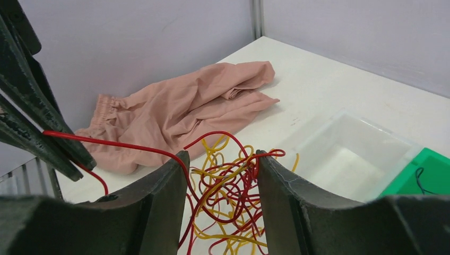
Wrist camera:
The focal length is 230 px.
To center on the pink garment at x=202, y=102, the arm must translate left.
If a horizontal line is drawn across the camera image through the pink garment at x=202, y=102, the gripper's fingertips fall below it.
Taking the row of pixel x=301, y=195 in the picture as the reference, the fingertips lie above it.
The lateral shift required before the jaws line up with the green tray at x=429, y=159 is 0.271 m right.
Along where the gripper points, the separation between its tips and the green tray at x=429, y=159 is 0.075 m.
